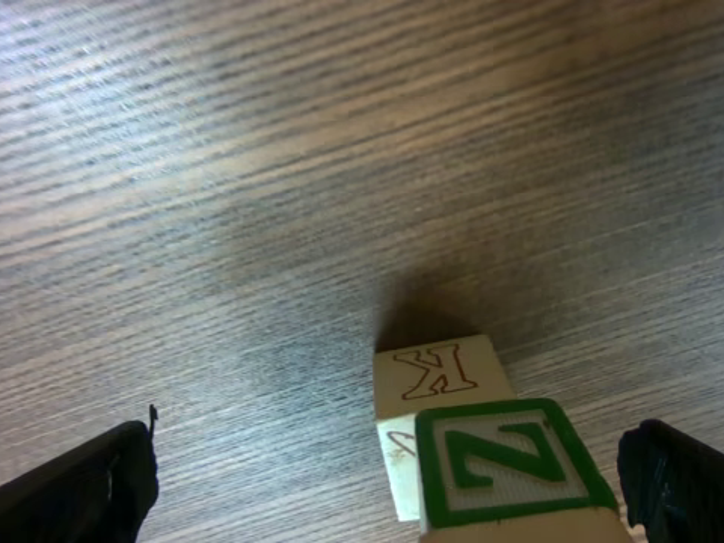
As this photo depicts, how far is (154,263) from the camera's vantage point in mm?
124

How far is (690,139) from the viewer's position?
0.360ft

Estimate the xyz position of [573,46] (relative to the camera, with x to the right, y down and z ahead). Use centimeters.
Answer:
(4.6, -4.9, 10.4)

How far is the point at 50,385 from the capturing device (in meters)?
0.136

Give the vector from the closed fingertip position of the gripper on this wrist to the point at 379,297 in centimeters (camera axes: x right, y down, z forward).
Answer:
(-0.1, -2.7, 3.0)

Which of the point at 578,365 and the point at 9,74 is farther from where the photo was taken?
the point at 578,365

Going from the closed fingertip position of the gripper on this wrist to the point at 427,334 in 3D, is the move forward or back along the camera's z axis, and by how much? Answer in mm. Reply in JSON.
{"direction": "forward", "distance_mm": 34}

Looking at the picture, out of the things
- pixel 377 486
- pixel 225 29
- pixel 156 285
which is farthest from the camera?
pixel 377 486

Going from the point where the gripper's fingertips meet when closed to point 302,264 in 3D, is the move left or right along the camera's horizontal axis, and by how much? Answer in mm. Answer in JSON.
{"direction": "left", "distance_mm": 21}

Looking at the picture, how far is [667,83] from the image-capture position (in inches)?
4.16

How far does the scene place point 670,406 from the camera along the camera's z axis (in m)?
0.135

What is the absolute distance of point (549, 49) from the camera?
0.104 meters

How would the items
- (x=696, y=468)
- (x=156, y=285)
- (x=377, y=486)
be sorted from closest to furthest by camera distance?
(x=696, y=468), (x=156, y=285), (x=377, y=486)

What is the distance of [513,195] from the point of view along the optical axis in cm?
11.6

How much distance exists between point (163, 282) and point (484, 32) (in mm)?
96

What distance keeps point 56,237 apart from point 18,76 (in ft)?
0.118

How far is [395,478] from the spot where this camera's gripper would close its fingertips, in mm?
17

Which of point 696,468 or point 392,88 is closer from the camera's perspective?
point 696,468

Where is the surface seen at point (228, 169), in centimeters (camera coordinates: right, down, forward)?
(-3.1, -2.3, 11.5)

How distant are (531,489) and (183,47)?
11.0 centimetres

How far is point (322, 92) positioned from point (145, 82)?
0.038 m

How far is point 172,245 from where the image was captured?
0.122 metres

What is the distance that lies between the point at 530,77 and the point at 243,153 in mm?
67

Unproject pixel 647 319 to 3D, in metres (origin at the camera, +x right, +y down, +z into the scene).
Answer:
(0.077, 0.013, 0.126)

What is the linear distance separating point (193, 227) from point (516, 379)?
93mm

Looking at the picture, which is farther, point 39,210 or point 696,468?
point 39,210

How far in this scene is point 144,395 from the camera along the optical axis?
137 mm
